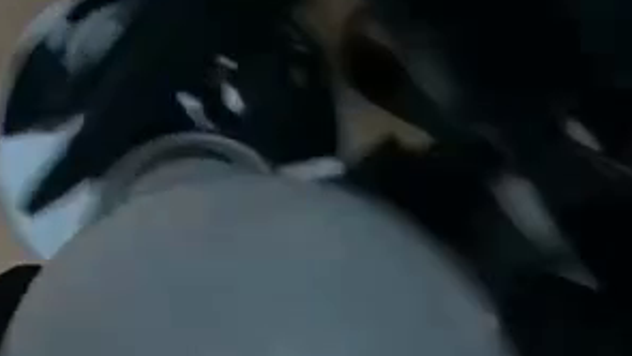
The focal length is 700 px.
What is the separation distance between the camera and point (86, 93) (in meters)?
0.140

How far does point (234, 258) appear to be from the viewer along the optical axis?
7.8cm

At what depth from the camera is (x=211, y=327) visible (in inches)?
2.89

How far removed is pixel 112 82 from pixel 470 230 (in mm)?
75

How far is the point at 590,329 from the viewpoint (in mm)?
92

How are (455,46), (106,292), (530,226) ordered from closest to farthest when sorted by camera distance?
(106,292)
(455,46)
(530,226)

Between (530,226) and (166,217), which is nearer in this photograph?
(166,217)

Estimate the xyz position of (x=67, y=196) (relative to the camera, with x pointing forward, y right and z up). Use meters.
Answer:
(0.144, -0.053, -0.004)

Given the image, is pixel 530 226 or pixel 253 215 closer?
pixel 253 215

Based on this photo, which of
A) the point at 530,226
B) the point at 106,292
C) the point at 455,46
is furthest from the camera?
the point at 530,226

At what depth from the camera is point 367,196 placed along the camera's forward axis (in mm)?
160

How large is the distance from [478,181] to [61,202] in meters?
0.087

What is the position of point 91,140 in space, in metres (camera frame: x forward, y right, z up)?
(0.138, -0.046, 0.008)

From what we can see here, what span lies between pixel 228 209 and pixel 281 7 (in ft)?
0.164

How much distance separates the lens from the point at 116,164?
141mm

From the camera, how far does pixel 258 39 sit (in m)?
0.128

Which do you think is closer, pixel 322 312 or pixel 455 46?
pixel 322 312

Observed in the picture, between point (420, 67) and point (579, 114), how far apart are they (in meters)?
0.029

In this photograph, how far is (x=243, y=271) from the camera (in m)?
0.077

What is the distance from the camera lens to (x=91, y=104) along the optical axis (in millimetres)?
139

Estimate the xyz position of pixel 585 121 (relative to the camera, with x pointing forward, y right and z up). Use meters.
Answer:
(0.134, 0.047, 0.010)
